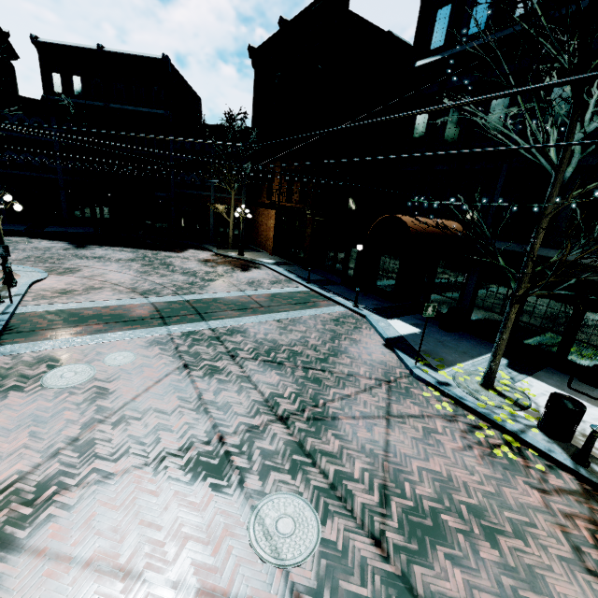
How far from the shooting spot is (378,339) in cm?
1091

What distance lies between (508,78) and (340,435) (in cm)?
1270

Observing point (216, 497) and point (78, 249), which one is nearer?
point (216, 497)

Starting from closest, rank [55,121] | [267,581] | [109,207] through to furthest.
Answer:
[267,581] → [55,121] → [109,207]

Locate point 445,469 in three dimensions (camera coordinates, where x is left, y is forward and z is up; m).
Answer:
(-2.73, 5.58, -3.18)

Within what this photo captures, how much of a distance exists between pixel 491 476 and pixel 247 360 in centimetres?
608

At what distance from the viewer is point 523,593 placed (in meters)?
3.82

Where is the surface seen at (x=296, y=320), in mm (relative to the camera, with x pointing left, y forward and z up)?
(93, 11867, -834)

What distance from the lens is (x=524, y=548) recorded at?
4.35 metres

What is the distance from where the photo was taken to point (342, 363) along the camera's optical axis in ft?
29.3

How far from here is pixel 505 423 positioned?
6.81 metres

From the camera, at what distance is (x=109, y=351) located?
820 cm

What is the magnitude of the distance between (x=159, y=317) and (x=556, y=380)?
13.0 meters

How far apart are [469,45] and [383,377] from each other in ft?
40.6

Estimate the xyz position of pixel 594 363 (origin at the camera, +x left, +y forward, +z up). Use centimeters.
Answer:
(-893, 903, -193)

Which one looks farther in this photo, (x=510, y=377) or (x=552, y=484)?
(x=510, y=377)

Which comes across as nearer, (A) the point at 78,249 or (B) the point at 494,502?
(B) the point at 494,502

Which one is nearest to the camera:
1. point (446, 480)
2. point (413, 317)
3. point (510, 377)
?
point (446, 480)

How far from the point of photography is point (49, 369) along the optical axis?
23.5ft

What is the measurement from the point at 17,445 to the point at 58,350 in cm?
349

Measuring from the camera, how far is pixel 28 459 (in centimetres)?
487

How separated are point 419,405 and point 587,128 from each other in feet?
22.8

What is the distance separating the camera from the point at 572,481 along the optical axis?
5629 mm
